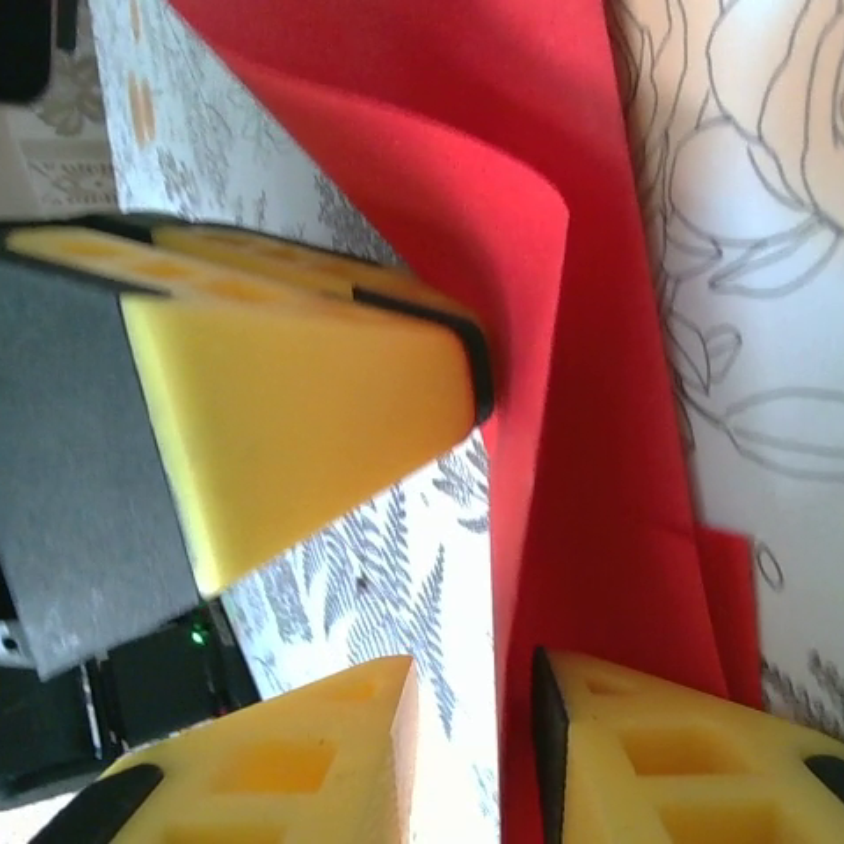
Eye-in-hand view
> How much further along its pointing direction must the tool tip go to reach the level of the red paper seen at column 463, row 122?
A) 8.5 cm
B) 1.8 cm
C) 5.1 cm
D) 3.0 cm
D
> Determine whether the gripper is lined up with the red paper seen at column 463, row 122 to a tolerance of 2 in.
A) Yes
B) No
B
